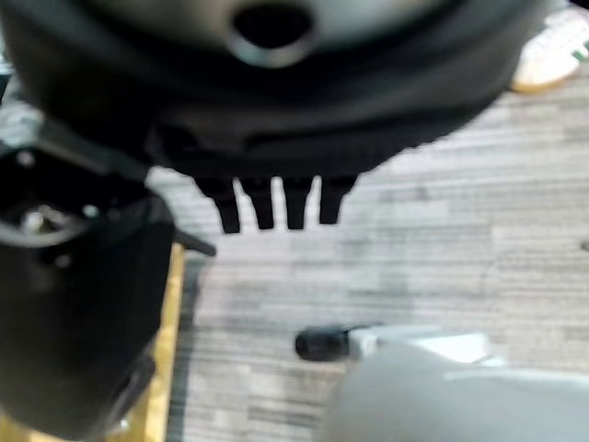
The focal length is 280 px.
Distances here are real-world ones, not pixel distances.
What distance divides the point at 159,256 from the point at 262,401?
54.1 centimetres

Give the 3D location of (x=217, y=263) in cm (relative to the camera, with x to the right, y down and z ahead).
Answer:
(-17.3, 8.0, 62.4)

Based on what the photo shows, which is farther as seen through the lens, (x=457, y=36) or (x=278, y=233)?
(x=278, y=233)

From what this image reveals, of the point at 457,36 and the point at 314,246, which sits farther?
the point at 314,246

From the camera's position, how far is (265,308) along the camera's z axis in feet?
1.872

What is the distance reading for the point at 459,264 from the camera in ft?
1.635

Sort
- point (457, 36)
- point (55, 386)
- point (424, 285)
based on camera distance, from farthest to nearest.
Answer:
point (424, 285) > point (55, 386) > point (457, 36)

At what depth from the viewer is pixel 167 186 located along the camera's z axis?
28.18 inches

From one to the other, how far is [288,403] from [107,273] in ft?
1.788

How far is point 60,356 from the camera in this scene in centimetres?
7.3

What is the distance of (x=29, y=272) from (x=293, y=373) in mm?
544

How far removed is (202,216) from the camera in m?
0.664

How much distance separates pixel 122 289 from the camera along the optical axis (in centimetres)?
8.2

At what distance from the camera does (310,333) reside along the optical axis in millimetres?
527

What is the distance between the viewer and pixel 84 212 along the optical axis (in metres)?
0.067

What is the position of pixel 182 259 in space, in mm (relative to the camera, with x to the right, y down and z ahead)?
(-219, 60, 541)

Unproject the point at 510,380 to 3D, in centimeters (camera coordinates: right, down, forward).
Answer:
(10.5, 7.4, 13.2)

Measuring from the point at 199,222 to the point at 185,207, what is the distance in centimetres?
6.0

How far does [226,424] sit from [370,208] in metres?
0.514

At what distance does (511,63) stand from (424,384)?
5.65 inches

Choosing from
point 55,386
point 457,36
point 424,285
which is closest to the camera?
point 457,36

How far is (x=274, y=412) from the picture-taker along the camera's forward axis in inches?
20.39

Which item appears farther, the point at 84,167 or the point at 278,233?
the point at 278,233
